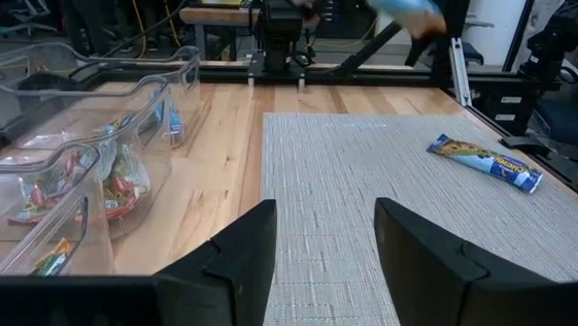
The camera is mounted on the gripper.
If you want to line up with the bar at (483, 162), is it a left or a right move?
My answer: right.
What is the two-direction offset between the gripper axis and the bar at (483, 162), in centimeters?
Move the gripper 22.5 centimeters right and 9.6 centimeters down.
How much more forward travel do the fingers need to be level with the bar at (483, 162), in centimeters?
30.0 centimeters.
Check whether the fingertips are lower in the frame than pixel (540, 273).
No.
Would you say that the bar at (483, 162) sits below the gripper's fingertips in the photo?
No.
